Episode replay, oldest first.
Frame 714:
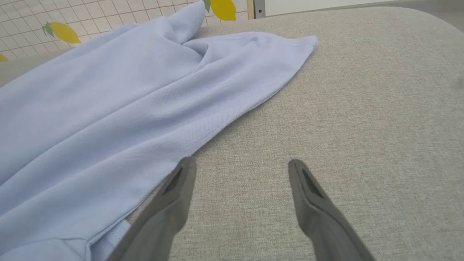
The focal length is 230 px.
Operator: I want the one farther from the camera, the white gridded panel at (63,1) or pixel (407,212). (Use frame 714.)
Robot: The white gridded panel at (63,1)
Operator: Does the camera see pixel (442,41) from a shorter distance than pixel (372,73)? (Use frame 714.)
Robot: No
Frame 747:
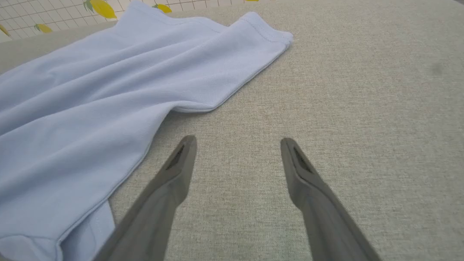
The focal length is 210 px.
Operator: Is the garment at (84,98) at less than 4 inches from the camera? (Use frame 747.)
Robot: No
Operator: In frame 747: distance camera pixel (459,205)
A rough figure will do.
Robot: 6 inches
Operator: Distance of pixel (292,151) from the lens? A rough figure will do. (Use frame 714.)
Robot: 7 inches
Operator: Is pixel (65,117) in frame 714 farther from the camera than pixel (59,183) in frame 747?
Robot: Yes
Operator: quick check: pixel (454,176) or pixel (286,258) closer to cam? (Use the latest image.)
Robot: Pixel (286,258)
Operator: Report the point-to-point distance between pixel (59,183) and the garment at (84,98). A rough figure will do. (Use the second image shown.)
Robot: 4 inches
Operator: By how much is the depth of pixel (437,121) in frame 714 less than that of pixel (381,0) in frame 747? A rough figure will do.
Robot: 4 inches
